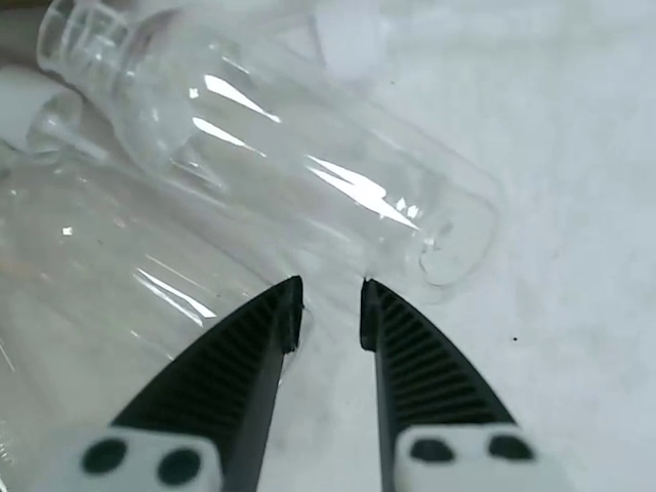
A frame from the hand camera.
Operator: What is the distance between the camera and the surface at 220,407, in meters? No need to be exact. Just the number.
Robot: 0.09
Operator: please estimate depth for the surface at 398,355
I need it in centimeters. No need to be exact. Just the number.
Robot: 11
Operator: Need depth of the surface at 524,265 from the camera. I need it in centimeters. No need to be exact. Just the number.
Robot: 16
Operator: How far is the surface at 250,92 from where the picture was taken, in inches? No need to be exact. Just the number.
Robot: 6
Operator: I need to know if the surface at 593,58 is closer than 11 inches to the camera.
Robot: yes
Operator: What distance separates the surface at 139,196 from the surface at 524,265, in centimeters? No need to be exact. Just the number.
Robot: 14
